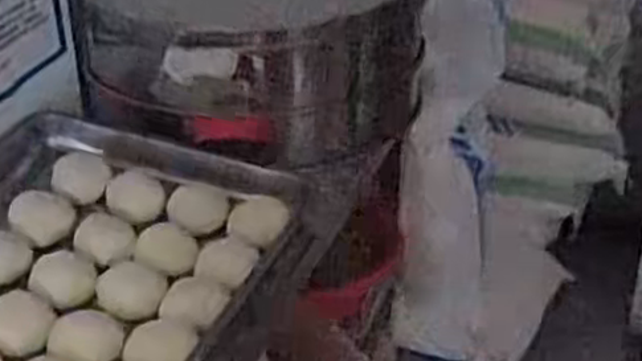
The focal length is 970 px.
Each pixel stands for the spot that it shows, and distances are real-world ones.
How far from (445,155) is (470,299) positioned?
0.321m

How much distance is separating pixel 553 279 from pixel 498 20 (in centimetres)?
55.9

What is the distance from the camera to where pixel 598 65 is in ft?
6.192

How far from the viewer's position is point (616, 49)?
6.233 feet

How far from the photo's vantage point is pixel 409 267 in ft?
5.911

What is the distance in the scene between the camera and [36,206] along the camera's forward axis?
103.7cm

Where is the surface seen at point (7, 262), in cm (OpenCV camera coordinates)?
(-33.7, 8.7, 100.5)

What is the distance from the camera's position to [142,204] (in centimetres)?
109.9

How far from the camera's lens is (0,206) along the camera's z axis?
1.107m

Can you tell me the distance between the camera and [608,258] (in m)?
2.012

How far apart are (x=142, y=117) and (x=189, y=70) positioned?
0.418 feet

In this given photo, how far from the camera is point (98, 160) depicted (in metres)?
1.170

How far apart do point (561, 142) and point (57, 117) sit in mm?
1044

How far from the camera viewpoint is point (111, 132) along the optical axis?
1219 mm

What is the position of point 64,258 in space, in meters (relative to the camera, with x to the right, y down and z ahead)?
(-0.271, 0.082, 0.996)

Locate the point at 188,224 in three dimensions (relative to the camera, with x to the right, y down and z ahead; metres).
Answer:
(-0.153, 0.050, 1.104)
